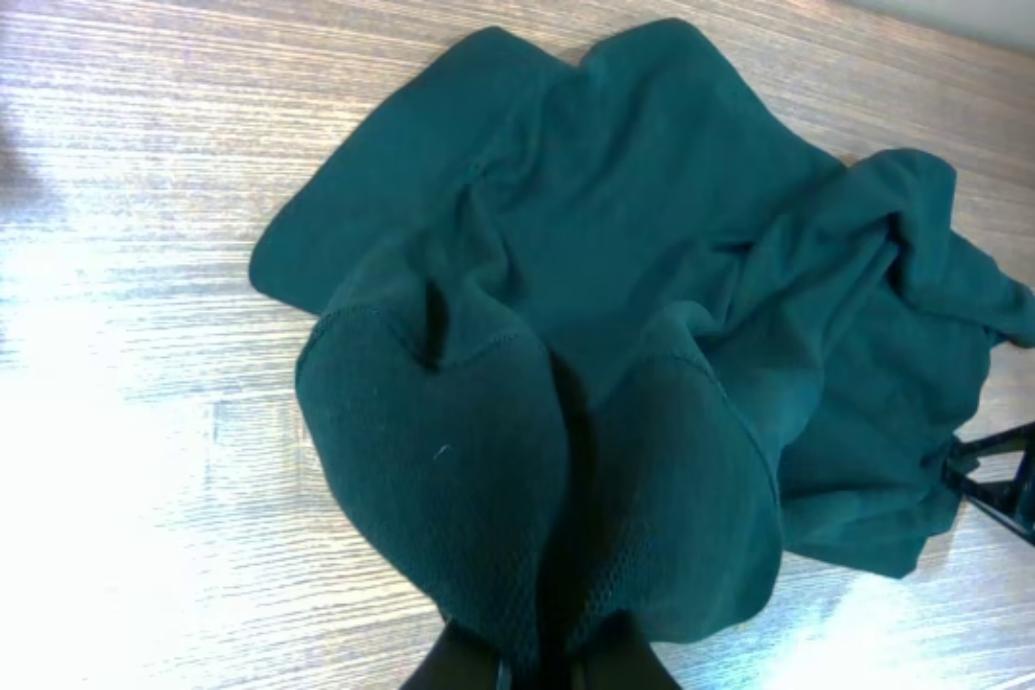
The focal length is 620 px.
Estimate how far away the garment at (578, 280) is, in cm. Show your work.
Real size ≈ 41.2 cm
Opposite edges: (386, 102), (897, 574)
Size in pixels = √((897 - 386)² + (574 - 102)²) = 696 px
Distance from the camera = focal length × real size / size in pixels = 620 × 41.2 / 696 = 36.7 cm
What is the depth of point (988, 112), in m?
0.526
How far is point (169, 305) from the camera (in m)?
0.266
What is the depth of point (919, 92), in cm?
49.2
